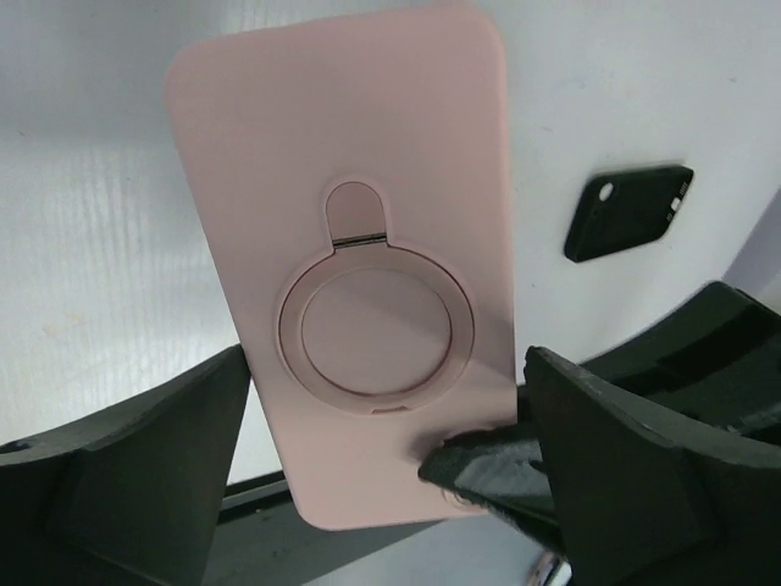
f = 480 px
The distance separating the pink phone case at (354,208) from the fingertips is 5.0 cm.
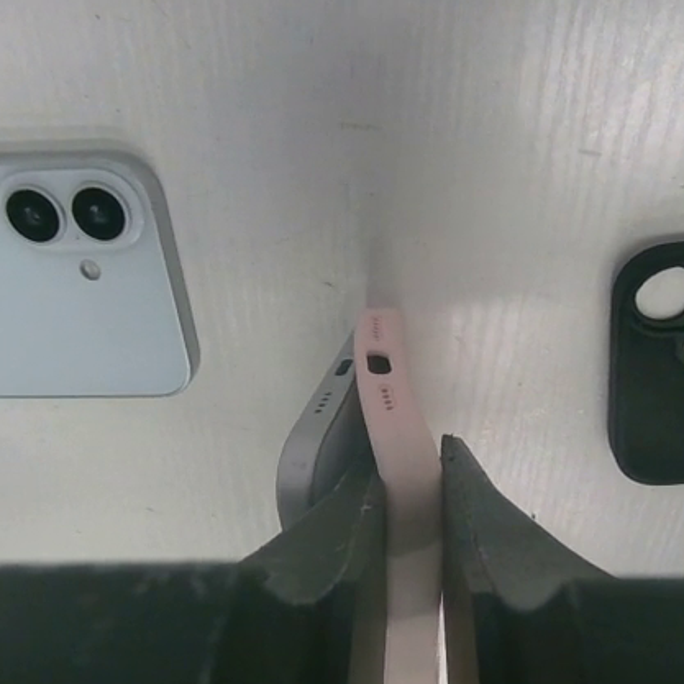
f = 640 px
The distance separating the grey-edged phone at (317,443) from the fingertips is 2.8 cm.
